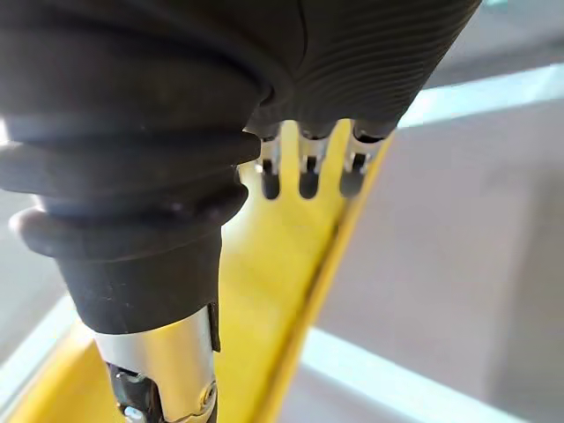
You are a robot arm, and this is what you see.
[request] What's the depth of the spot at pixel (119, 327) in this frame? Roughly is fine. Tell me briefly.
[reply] The spot at pixel (119, 327) lies at roughly 7cm from the camera.
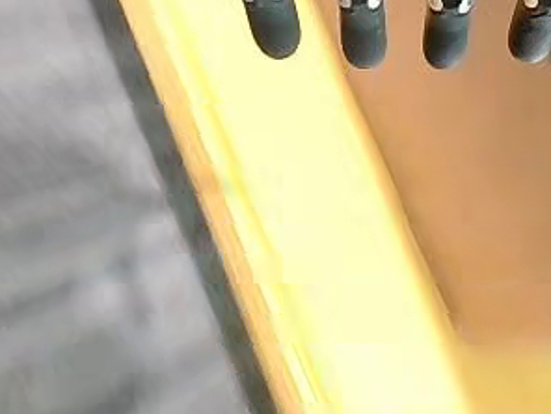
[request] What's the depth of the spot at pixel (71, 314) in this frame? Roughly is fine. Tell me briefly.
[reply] The spot at pixel (71, 314) lies at roughly 58cm from the camera.
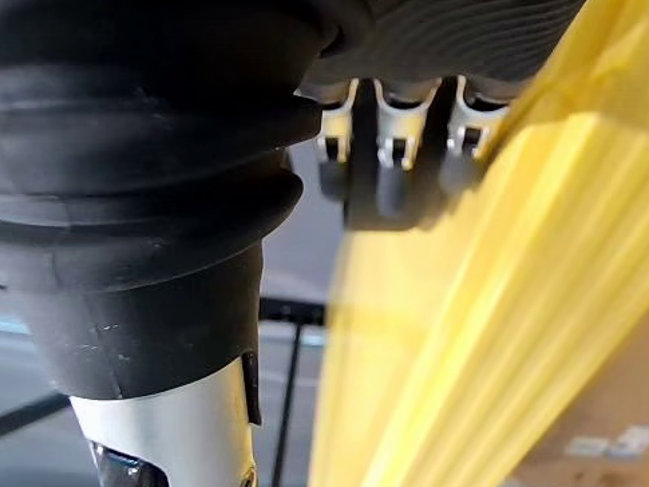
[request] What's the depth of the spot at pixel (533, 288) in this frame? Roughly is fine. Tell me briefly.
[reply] The spot at pixel (533, 288) lies at roughly 14cm from the camera.
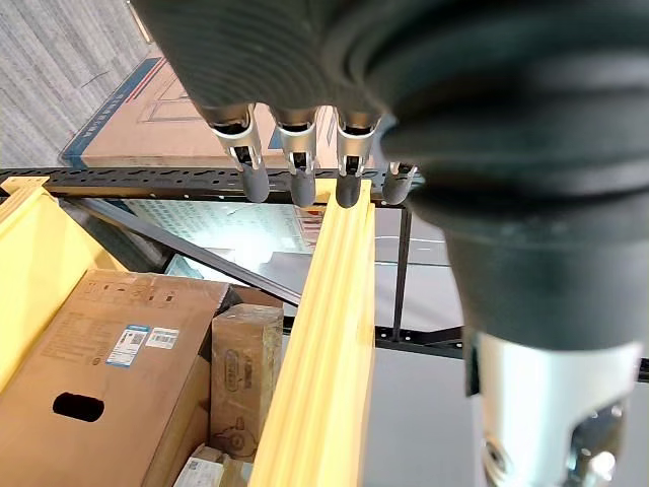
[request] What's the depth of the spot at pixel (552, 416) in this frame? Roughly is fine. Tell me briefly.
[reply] The spot at pixel (552, 416) lies at roughly 6cm from the camera.
